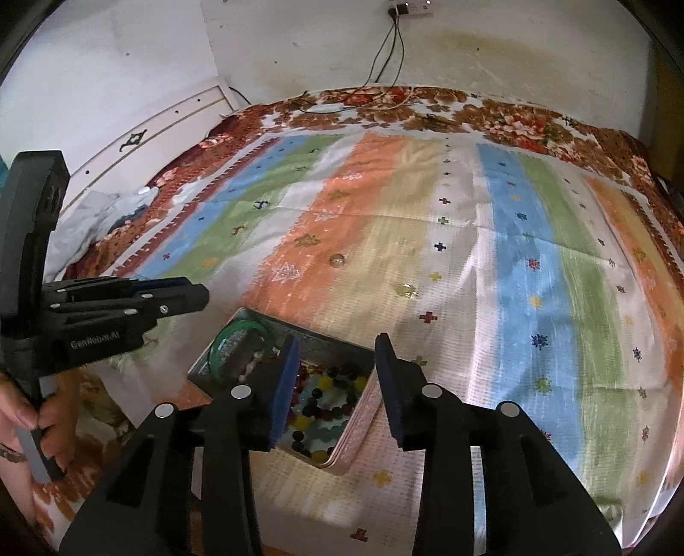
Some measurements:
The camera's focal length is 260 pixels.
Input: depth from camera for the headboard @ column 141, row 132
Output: around 68.8 centimetres
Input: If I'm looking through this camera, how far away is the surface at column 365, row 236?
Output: around 37.2 centimetres
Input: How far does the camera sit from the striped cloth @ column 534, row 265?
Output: around 28.7 centimetres
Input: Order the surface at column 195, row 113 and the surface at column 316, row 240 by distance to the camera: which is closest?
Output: the surface at column 316, row 240
